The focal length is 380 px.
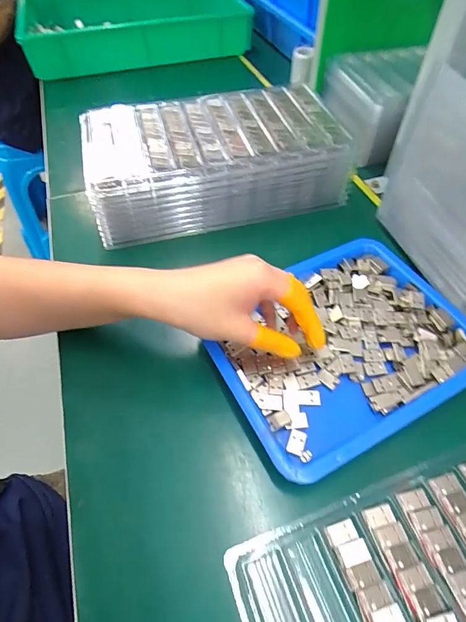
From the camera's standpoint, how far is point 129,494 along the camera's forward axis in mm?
282

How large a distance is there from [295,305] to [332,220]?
236 mm

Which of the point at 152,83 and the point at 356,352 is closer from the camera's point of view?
the point at 356,352

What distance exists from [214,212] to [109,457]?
0.275 m

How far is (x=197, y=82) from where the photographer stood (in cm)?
81.9

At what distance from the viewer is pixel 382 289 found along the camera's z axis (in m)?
0.367

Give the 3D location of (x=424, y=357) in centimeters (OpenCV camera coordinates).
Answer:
(16.4, 4.0, 32.2)

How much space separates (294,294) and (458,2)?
1.024 feet

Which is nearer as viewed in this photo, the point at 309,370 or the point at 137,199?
the point at 309,370

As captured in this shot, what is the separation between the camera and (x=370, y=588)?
0.232 metres

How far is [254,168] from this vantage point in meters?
0.409

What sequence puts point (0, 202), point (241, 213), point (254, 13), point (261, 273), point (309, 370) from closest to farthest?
1. point (261, 273)
2. point (309, 370)
3. point (241, 213)
4. point (254, 13)
5. point (0, 202)

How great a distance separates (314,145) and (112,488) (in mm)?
383

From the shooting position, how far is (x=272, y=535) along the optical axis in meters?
0.254

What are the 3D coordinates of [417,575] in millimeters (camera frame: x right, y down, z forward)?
(115, 165, 235)

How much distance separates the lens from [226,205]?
428 mm

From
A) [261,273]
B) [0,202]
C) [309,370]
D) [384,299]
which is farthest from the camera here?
[0,202]

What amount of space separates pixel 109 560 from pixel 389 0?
2.721 feet

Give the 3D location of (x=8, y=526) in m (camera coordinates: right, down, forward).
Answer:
(-0.212, 0.204, 0.356)

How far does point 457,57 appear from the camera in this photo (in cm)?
35.9

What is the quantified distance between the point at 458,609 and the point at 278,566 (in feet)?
0.356

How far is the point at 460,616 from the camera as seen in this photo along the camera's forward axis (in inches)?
8.79

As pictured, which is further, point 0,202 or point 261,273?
point 0,202
